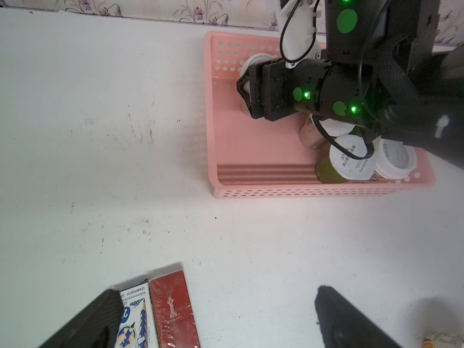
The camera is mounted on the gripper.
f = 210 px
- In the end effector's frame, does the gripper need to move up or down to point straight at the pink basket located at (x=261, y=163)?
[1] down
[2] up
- 1
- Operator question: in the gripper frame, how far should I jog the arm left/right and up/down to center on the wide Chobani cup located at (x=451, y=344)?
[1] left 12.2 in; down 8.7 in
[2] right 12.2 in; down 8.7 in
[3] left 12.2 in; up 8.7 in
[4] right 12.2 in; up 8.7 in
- 2
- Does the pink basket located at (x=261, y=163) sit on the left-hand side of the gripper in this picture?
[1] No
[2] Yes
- 1
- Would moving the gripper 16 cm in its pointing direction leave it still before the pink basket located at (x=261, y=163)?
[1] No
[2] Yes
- 2
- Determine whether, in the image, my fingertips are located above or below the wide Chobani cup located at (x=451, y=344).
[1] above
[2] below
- 1
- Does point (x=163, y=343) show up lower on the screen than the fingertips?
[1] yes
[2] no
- 1
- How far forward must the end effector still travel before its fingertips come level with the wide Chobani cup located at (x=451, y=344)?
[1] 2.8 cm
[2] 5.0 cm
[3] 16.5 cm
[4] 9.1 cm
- 4
